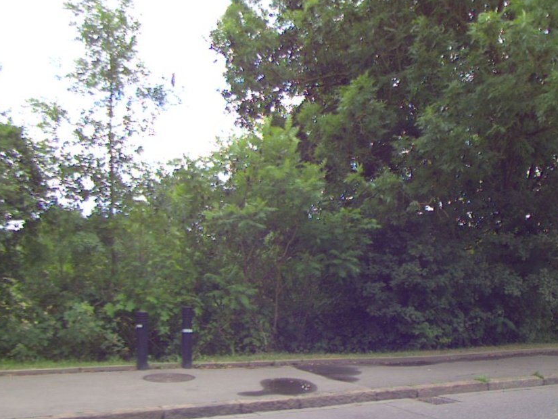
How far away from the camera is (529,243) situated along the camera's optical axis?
15.4m

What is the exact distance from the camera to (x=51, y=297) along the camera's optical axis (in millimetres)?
11507

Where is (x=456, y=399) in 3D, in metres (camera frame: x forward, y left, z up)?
(8.36, -2.28, -2.33)

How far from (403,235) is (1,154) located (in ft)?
25.8

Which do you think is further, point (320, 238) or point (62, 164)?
point (320, 238)

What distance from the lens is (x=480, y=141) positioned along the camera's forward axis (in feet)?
51.9

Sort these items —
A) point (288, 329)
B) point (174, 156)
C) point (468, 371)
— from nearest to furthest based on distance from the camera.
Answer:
point (468, 371)
point (174, 156)
point (288, 329)

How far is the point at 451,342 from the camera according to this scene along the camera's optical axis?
13967 mm

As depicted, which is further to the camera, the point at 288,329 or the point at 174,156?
the point at 288,329

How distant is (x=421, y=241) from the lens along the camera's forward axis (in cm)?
1335

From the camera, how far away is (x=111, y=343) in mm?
11788

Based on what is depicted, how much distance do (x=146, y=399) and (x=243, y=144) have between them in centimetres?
569

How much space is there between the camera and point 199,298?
11.7 metres

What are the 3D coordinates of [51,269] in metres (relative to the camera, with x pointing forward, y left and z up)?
(11.06, 3.79, -0.96)

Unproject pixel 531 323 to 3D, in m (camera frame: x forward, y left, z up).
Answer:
(15.67, -6.03, -2.60)

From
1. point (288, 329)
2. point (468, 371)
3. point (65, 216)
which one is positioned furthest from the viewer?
point (288, 329)

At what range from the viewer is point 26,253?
10756 mm

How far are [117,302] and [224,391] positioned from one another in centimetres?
353

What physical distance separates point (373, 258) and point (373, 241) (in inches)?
22.8

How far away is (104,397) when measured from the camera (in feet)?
23.7

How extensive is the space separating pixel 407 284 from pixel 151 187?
557 cm

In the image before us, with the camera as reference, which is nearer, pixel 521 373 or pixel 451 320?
pixel 521 373

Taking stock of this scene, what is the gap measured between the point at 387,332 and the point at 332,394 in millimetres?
5402
